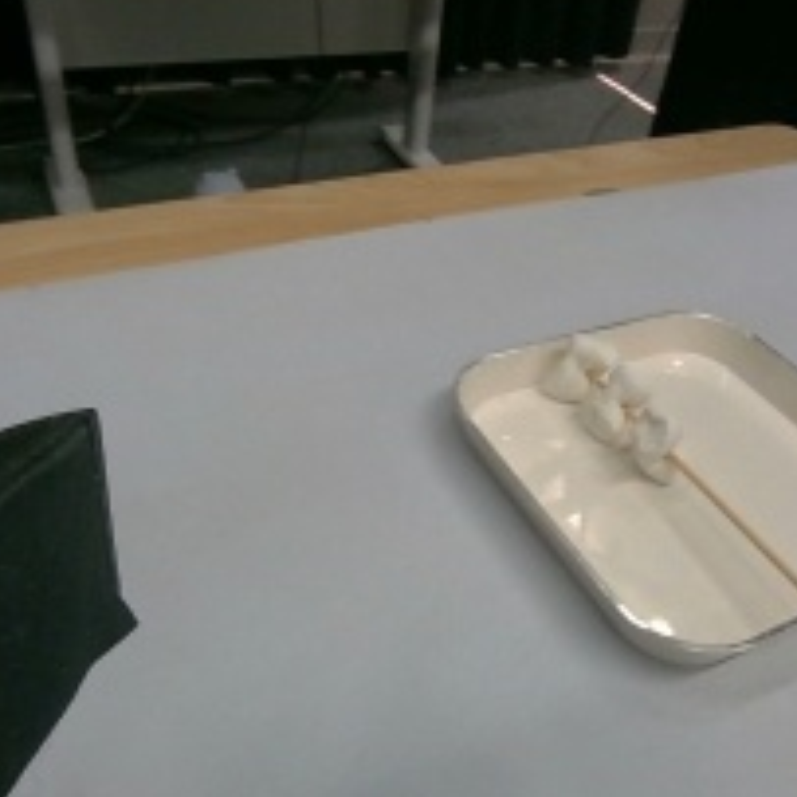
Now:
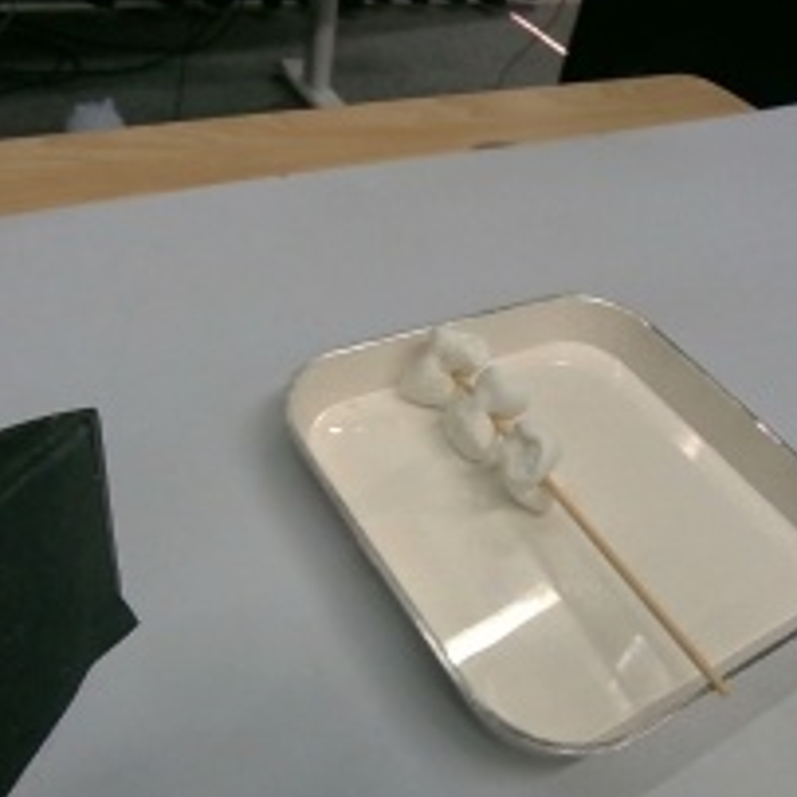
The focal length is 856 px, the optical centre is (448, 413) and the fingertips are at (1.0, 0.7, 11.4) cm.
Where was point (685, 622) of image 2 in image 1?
[796, 565]
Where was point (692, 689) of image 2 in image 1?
out of view
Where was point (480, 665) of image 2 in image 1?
[625, 596]
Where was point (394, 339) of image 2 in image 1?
[537, 347]
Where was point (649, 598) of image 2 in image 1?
[766, 547]
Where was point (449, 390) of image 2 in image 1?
[584, 387]
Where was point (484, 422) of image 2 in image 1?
[617, 410]
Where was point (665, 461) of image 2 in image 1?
[772, 445]
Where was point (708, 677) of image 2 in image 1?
out of view
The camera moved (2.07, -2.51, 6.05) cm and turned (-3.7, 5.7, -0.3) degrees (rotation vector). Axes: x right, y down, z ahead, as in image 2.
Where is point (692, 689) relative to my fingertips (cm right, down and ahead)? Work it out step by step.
In image 1: out of view, so can't triangulate
Depth by eye ≈ 21.8 cm
Right of the camera = (x - centre x) · depth / focal length = (692 - 448) · 21.8 / 856 = 6.2 cm
Down from the camera = (y - centre y) · depth / focal length = (689 - 413) · 21.8 / 856 = 7.0 cm
From the fingertips = (right, down, depth) - fingertips = (6.2, 7.0, 21.8) - (1.0, 0.7, 11.4) = (5.2, 6.3, 10.4) cm
If I closed now, would that point be between the fingertips? no
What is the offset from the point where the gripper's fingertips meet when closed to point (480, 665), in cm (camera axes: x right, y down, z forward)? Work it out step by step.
In image 1: (625, 596)
Lens distortion: small
Without the rotation = (625, 596) rotated by (3.7, -5.7, 0.3) degrees = (535, 537)
Disparity in y = 537 - 665 = -128 px
Pixels from centre = 537 - 413 = 124 px
Depth = (focal length · move down - pixels from centre · move ahead) / disparity = (856 · (-2.51) - 124 · 6.05) / (-128) = (-2148.56 - 750.2) / (-128) = -2898.76 / (-128) = 22.6 cm
Right of the camera = (x - centre x) · depth / focal length = (480 - 448) · 22.6 / 856 = 0.8 cm
Down from the camera = (y - centre y) · depth / focal length = (665 - 413) · 22.6 / 856 = 6.7 cm
From the fingertips = (right, down, depth) - fingertips = (0.8, 6.7, 22.6) - (1.0, 0.7, 11.4) = (-0.2, 6.0, 11.2) cm
If I closed now, would that point be between the fingertips? no
